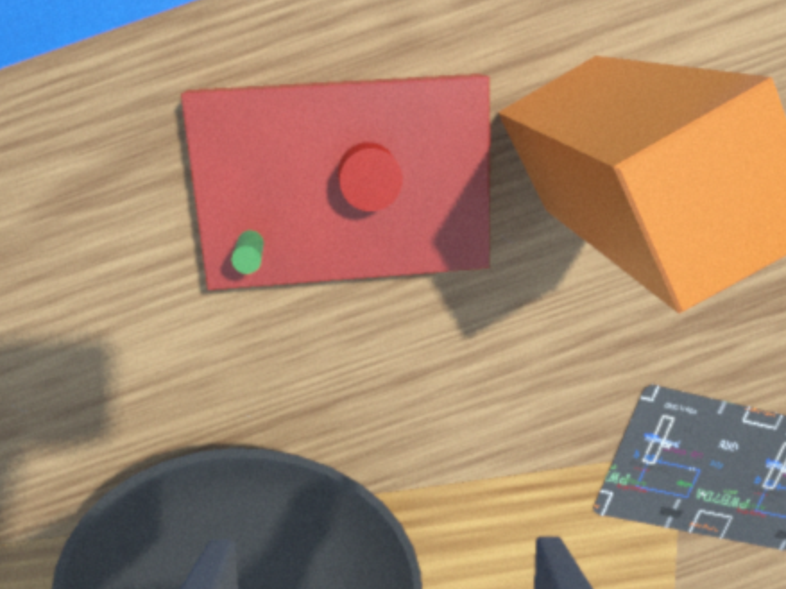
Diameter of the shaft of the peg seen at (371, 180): 0.017 m
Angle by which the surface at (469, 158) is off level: 0 deg
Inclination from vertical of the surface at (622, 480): 90 deg
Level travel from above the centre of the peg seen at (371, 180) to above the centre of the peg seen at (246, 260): 0.039 m
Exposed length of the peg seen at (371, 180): 0.012 m
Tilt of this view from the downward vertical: 20 deg
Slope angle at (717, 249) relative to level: 0 deg
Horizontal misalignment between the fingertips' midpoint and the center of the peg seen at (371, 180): 0.053 m
